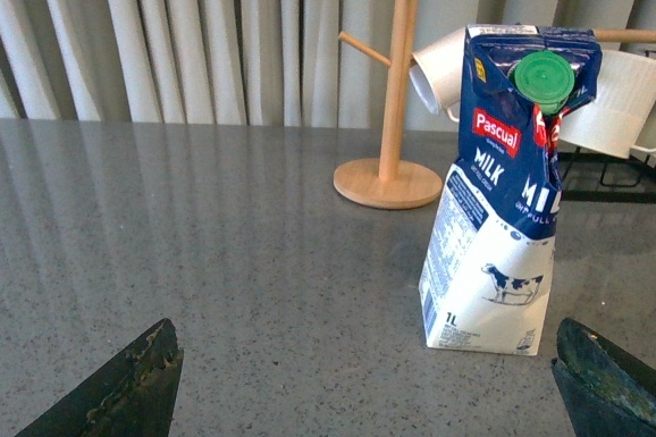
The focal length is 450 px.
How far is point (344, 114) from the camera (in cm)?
73.2
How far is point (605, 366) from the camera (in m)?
0.08
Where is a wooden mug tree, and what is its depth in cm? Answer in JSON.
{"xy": [385, 183], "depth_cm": 52.3}
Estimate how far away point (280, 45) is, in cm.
68.9
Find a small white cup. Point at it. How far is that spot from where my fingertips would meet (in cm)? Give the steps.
Where the fingertips would meet: pixel (358, 326), depth ≈ 10.2 cm
Small white cup: pixel (605, 126), depth ≈ 46.0 cm
Ahead = object depth − fingertip depth = 46.0 − 10.2 = 35.8 cm
Right of the fingertips ≈ 28.5 cm
Down from the fingertips ≈ -12.8 cm
Straight-line distance = √(ahead² + right² + down²) = √(35.8² + 28.5² + (-12.8)²) = 47.5 cm
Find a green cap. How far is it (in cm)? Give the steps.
Location: (541, 76)
Edges: (523, 57), (566, 98)
Span in the image = √((566 − 523)² + (98 − 57)²) = 59 px
Physical span ≈ 3.1 cm
Distance from the camera = focal length × physical span / span in the image = 450 × 3.1 / 59 = 23.6 cm
